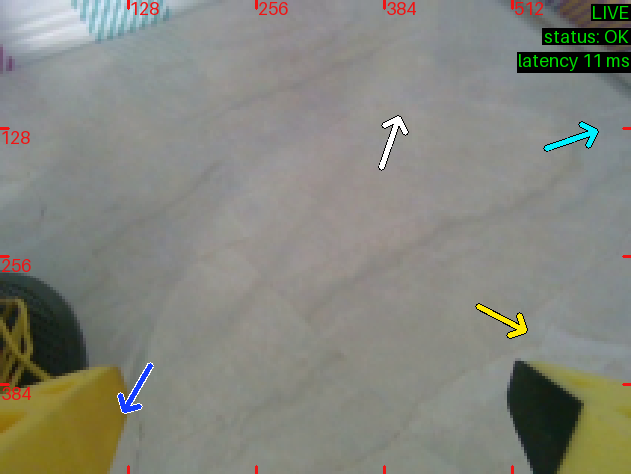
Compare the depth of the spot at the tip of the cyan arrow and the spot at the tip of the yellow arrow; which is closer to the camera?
The spot at the tip of the yellow arrow
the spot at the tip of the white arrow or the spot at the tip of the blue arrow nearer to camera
The spot at the tip of the blue arrow
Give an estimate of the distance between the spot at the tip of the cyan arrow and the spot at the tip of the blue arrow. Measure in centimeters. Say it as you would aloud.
Twenty-five centimetres
